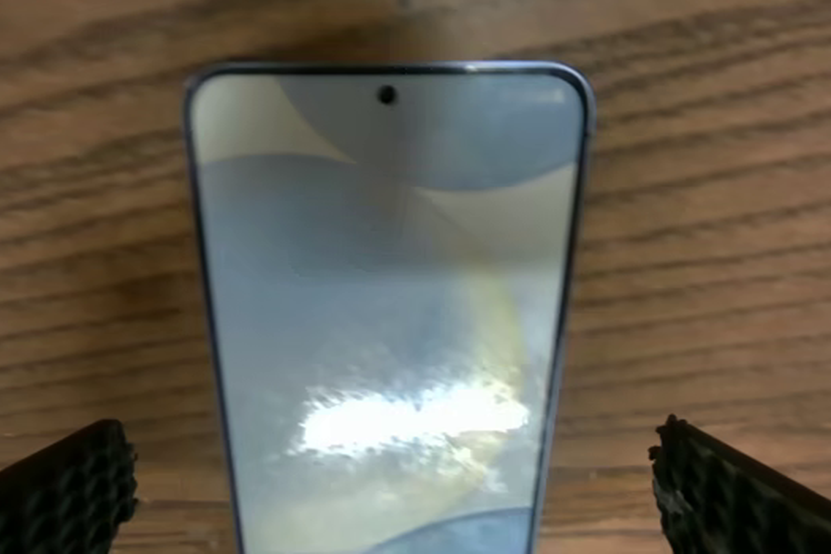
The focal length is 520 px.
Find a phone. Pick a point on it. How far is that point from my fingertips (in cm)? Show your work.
Where the fingertips would meet: pixel (377, 452), depth ~ 9.5 cm
Phone: pixel (387, 174), depth ~ 10.5 cm
Forward = object depth - fingertip depth = 10.5 - 9.5 = 1.0 cm
Right of the fingertips ~ 0.2 cm
Down from the fingertips ~ -5.3 cm
Straight-line distance = sqrt(forward**2 + right**2 + down**2) = sqrt(1.0**2 + 0.2**2 + (-5.3)**2) = 5.4 cm
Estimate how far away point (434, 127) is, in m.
0.102
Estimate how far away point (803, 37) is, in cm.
9.8
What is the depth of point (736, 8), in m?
0.097
